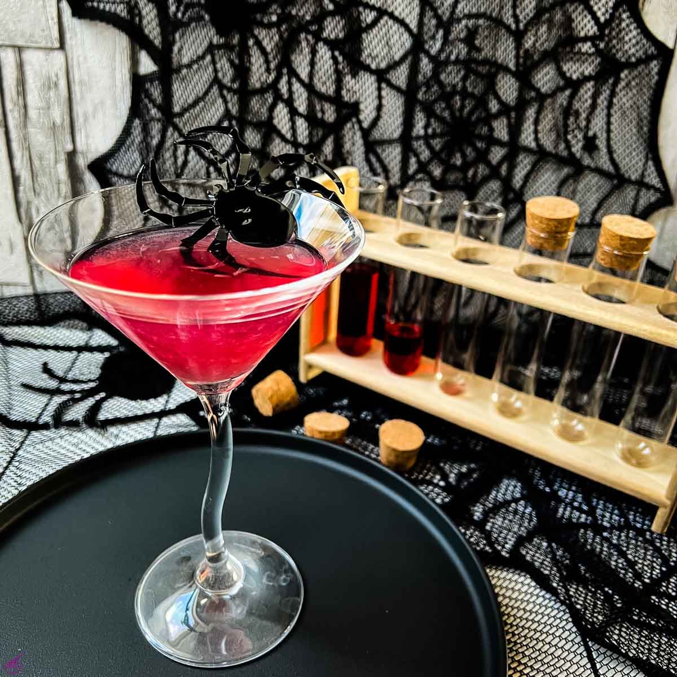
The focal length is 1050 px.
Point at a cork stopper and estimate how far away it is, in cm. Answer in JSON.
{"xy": [623, 241], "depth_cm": 48.2}
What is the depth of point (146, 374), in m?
0.60
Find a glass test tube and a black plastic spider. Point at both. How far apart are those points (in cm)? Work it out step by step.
Glass test tube: at (594, 338), depth ≈ 52.1 cm
Black plastic spider: at (237, 197), depth ≈ 37.3 cm
Gap in the image plane ≈ 17.0 cm
Depth gap = 52.1 − 37.3 = 14.8 cm
Total distance = √(gap in the image plane² + depth gap²) = √(17.0² + 14.8²) = 22.5 cm
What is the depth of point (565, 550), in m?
0.49
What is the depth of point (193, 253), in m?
0.40
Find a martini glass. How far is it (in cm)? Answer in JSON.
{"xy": [211, 359], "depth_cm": 38.8}
